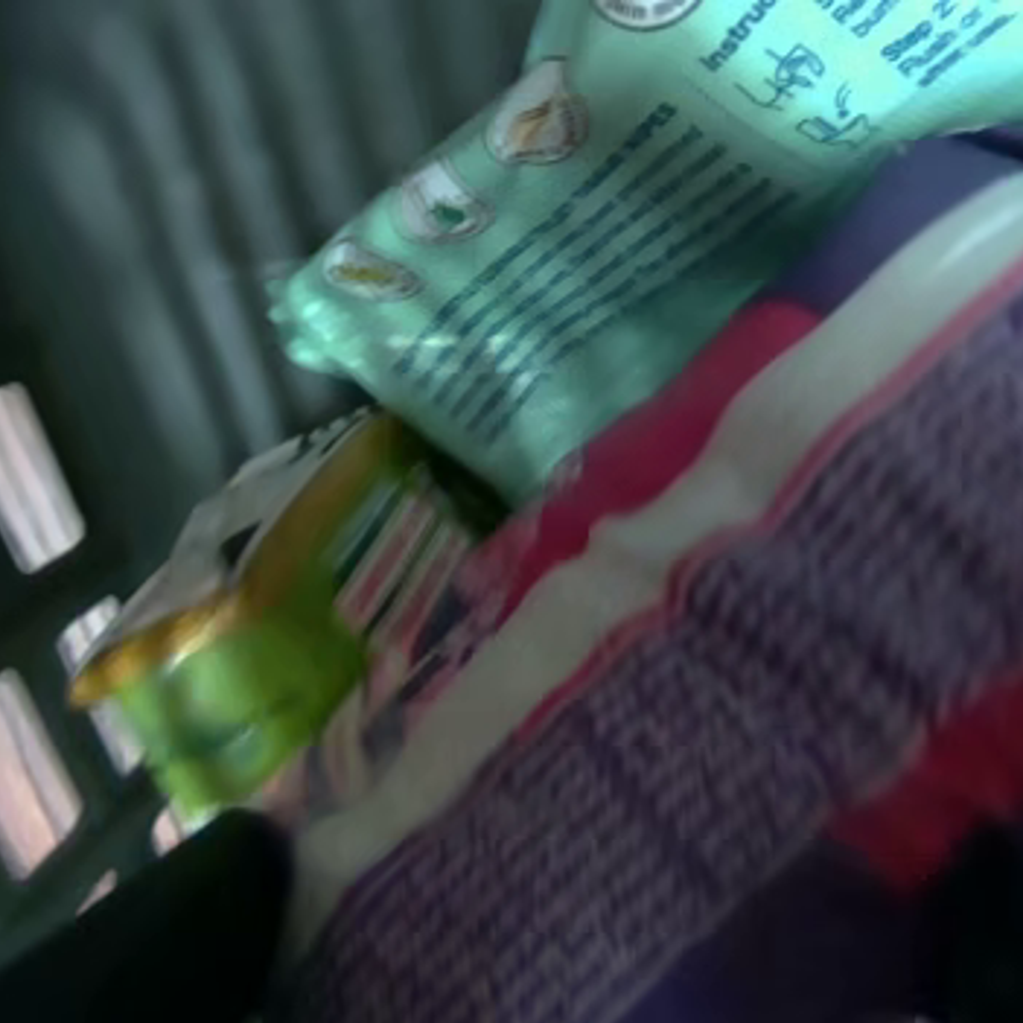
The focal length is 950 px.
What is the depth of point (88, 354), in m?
0.146
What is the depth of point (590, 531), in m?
0.090
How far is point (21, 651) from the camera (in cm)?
13.3
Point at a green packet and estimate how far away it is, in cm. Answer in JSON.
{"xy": [292, 587], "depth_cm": 12.2}
